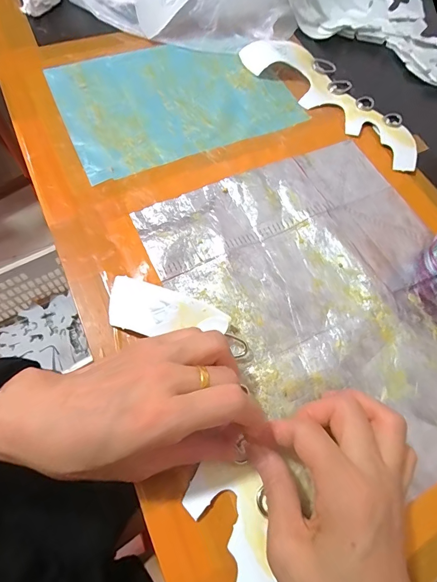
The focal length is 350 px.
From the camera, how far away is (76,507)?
13.31 inches

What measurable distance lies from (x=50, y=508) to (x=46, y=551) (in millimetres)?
34

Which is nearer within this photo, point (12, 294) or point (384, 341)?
point (384, 341)

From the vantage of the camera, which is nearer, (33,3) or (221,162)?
(221,162)

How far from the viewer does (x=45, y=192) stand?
12.18 inches

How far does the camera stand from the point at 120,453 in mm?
177

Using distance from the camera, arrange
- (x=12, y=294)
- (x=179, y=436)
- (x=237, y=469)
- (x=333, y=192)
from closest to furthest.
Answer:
(x=179, y=436), (x=237, y=469), (x=333, y=192), (x=12, y=294)

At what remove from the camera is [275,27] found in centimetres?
41.9

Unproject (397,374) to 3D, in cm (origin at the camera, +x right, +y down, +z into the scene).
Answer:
(13.3, 6.2, 25.9)

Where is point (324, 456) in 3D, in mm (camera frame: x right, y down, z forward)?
(57, 89, 188)

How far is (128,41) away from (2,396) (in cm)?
40.4

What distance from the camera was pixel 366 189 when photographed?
1.093 ft

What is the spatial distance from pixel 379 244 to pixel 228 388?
0.672ft

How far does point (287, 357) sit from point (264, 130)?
0.776ft

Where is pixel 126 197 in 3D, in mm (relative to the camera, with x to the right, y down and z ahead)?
(-81, -82, 308)

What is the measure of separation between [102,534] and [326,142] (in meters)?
0.451

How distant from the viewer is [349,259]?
29.4 cm

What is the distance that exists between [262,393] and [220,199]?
0.173m

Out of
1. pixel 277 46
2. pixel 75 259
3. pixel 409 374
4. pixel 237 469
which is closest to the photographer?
pixel 237 469

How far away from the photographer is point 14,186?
1108 millimetres

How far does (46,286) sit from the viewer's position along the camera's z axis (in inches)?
36.68

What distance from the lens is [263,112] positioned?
36.9 cm

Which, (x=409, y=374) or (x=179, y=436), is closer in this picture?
(x=179, y=436)
